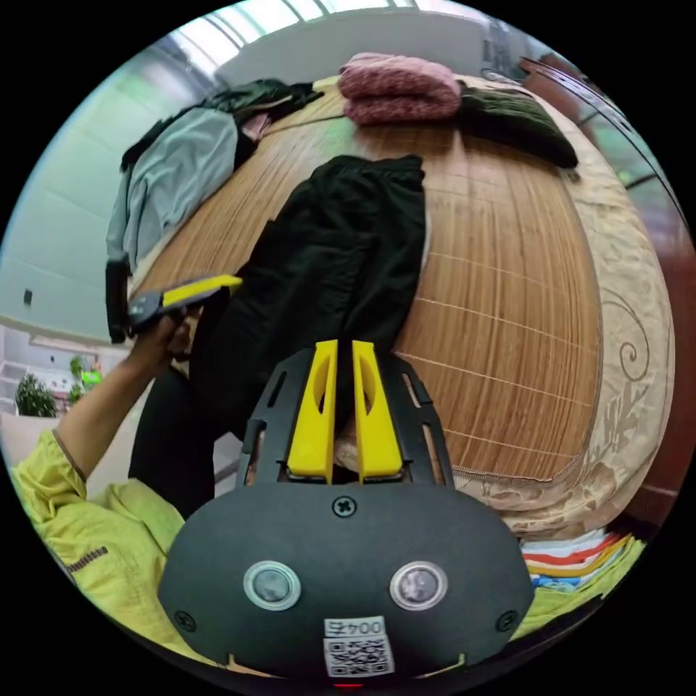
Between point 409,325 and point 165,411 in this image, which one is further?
point 165,411

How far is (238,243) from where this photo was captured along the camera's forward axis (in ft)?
1.490

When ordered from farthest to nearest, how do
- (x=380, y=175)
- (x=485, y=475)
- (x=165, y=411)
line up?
(x=165, y=411) → (x=380, y=175) → (x=485, y=475)

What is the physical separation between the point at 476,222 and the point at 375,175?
0.219 meters

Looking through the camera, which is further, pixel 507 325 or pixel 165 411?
pixel 165 411

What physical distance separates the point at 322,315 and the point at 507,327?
1.009 ft

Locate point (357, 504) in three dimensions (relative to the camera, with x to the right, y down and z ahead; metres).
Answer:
(0.003, 0.041, 0.046)

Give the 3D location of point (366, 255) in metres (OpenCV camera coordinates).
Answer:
(0.036, -0.161, 0.313)

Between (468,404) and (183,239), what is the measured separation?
103.0cm

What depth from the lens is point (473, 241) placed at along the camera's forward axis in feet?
0.979

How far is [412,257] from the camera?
0.286m

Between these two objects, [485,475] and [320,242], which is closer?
[485,475]

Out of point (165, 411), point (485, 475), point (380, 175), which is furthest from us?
point (165, 411)

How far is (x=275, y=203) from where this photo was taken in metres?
0.442

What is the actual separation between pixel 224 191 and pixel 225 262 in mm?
417

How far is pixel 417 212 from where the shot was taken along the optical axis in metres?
0.285

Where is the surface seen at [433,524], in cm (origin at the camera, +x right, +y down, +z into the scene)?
(2.4, 4.6, 3.9)

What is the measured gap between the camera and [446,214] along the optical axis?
0.319 meters

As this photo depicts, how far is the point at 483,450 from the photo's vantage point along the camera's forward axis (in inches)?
9.78

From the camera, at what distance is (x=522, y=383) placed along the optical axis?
0.802 ft

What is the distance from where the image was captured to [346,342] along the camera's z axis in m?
0.313

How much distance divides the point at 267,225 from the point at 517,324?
50.8 centimetres

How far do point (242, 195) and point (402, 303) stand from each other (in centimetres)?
64.8
